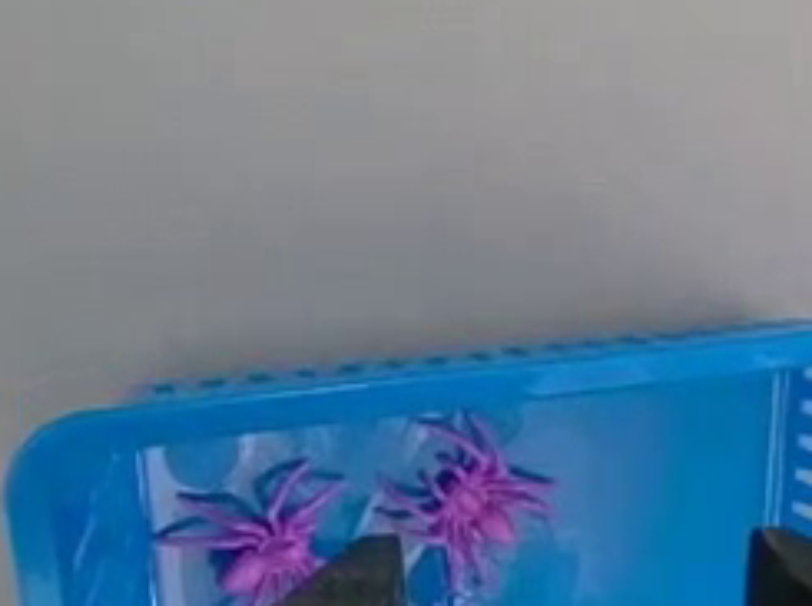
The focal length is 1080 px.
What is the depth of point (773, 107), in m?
0.20
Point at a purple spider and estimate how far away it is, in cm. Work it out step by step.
Location: (256, 534)
Edges: (213, 559), (343, 486)
Span in pixels = √((343 - 213)² + (559 - 486)²) = 149 px
True span ≈ 2.5 cm
Depth = focal length × true span / span in pixels = 1080 × 2.5 / 149 = 18.1 cm
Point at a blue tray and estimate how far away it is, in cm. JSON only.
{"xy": [575, 468], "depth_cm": 19.9}
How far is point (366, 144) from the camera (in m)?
0.17
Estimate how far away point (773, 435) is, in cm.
21.2
